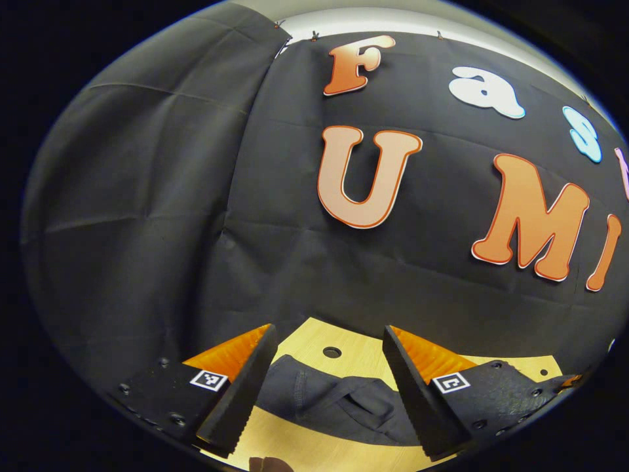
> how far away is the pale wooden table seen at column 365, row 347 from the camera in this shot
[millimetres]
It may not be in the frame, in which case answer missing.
592
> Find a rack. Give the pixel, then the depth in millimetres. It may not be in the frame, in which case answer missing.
missing
